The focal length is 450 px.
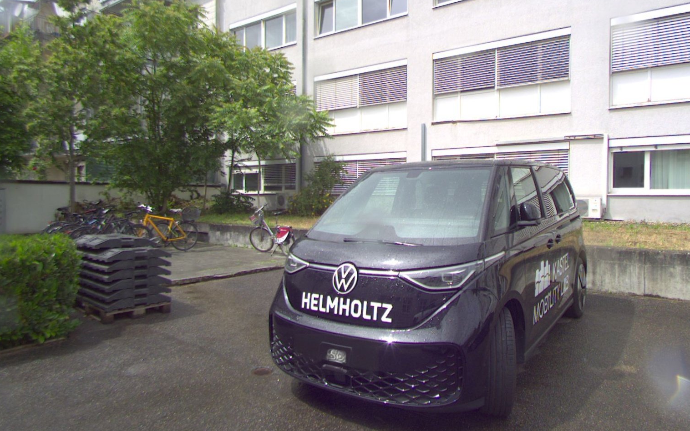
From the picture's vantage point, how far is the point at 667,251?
6328 mm

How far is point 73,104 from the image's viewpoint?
40.0 feet

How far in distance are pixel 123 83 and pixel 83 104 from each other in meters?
1.36

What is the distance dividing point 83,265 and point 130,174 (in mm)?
10552

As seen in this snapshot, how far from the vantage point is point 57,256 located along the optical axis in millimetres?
5032

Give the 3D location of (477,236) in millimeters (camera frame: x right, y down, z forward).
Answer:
(960, 145, 3221)

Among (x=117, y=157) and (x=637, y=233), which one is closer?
(x=637, y=233)

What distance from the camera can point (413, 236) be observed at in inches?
131

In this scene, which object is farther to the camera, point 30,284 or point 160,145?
point 160,145

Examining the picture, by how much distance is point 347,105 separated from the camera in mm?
16836

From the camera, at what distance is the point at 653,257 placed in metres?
6.42

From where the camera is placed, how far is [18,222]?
15889 millimetres

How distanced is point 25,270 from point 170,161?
37.0 feet

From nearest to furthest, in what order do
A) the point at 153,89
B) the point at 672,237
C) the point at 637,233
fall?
1. the point at 672,237
2. the point at 637,233
3. the point at 153,89

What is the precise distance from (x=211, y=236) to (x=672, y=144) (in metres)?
12.2

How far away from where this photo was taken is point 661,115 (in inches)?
420

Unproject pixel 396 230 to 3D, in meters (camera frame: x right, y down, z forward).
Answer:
(0.39, 0.11, 3.38)

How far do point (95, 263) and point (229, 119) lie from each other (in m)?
7.35

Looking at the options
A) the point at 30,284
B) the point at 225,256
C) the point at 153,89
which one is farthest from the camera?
the point at 153,89

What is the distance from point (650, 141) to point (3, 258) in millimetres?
12824

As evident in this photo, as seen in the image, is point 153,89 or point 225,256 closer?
point 225,256

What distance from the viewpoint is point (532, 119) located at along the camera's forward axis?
12.6 metres

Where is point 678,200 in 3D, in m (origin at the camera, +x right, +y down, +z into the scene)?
(8.17, -0.36, 10.53)
